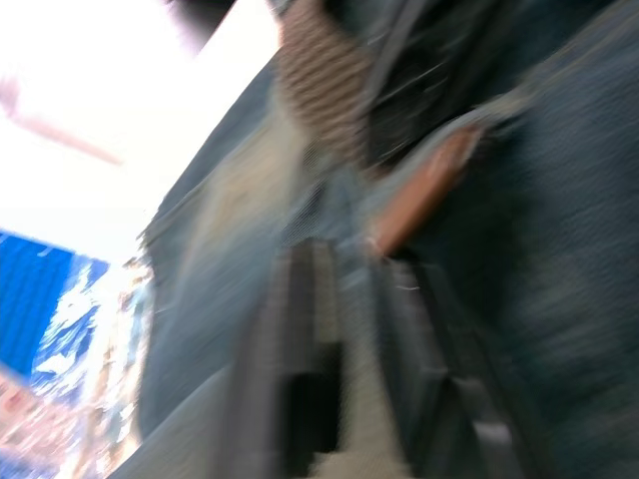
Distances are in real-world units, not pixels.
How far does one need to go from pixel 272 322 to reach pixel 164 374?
0.487ft

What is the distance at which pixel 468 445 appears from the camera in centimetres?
5.5

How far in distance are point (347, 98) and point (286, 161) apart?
0.208ft

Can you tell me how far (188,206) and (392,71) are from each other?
183 mm

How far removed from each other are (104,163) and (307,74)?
52.2 centimetres

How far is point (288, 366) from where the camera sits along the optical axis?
58 millimetres

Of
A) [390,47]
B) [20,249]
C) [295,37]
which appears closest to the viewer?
[390,47]

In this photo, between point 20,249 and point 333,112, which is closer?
point 333,112

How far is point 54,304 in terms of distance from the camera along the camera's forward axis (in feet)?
1.333

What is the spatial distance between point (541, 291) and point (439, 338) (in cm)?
3.2

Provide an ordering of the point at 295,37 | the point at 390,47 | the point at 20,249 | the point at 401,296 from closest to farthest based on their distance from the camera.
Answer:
1. the point at 401,296
2. the point at 390,47
3. the point at 295,37
4. the point at 20,249

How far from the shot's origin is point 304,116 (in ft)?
0.446

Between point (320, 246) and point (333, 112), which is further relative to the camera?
point (333, 112)

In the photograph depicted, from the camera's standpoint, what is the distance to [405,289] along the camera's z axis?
7.1 centimetres

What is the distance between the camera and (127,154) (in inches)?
22.28

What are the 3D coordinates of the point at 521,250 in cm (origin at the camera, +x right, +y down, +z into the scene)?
(4.2, 0.2, 8.3)

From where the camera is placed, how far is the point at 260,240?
0.174 meters

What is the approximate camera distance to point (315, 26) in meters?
0.128

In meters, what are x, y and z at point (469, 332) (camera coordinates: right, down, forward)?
(0.025, 0.015, 0.066)

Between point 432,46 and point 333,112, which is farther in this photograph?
point 333,112

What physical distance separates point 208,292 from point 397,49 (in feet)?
0.437

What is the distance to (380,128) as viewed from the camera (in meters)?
0.107

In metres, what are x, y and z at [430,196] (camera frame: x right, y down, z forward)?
(0.021, -0.008, 0.077)
